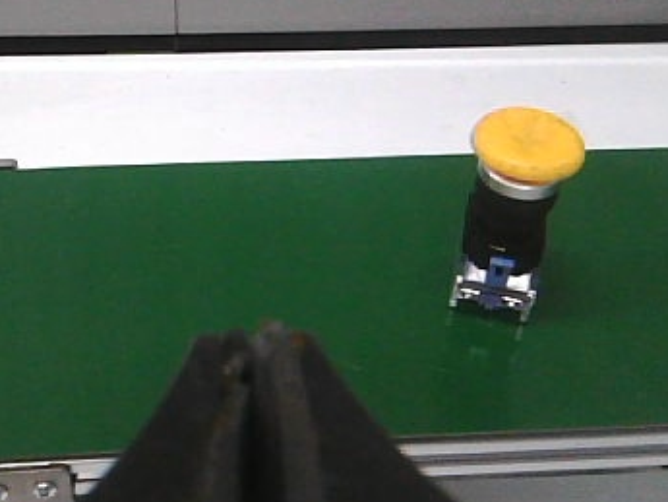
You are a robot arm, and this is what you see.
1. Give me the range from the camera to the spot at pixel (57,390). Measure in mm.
Around 330 mm.
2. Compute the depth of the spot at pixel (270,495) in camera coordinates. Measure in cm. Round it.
It's 10 cm away.
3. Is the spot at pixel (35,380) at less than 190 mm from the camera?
No
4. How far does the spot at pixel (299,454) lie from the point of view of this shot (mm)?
88 mm or so.
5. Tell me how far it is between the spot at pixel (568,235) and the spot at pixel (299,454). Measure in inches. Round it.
Best guess: 13 in.
